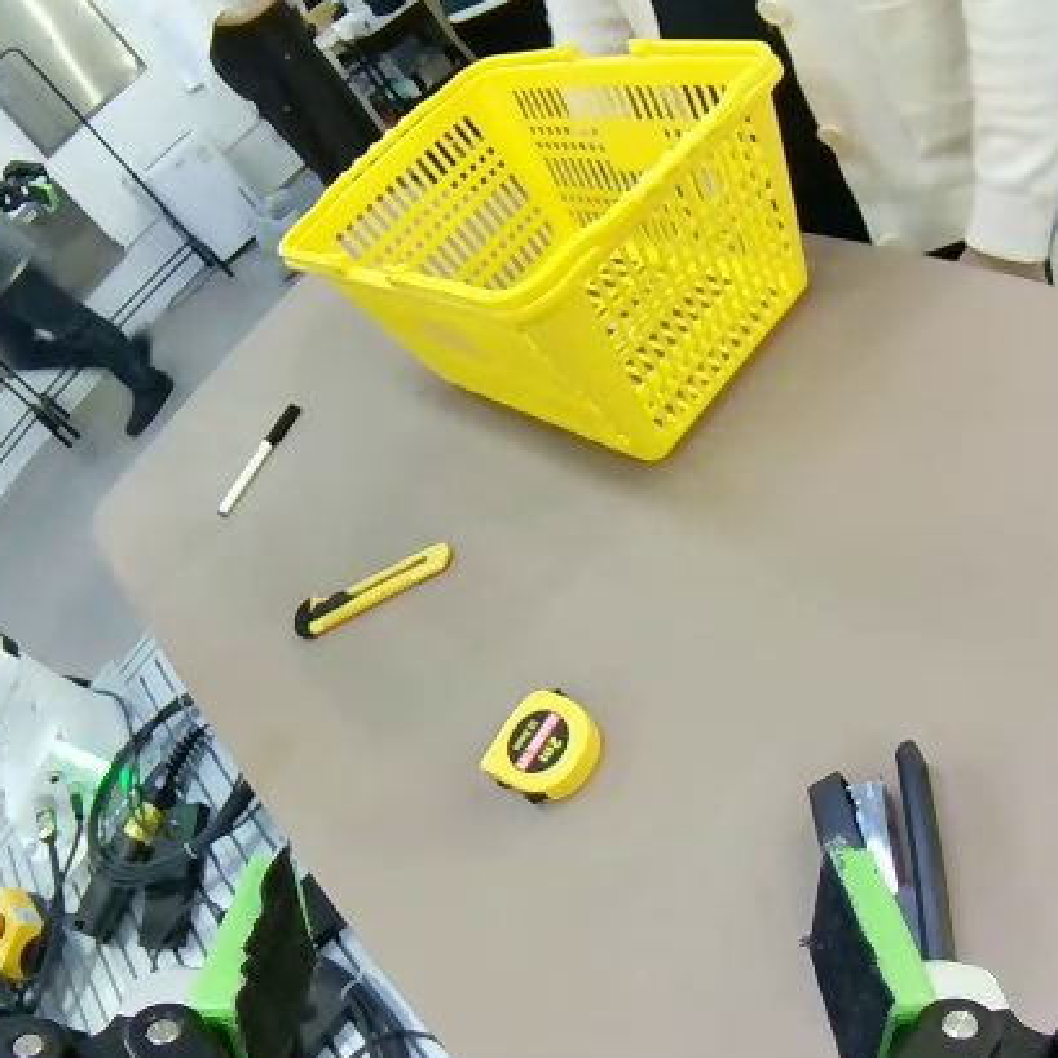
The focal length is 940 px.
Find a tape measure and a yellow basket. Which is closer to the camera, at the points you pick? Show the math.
Tape measure: at (544, 751), depth ≈ 51.7 cm
Yellow basket: at (500, 231), depth ≈ 79.5 cm
Comparison: 51.7 < 79.5
Closer: tape measure
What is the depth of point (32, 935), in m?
0.849
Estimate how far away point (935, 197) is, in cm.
66.2
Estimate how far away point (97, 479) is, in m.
3.520
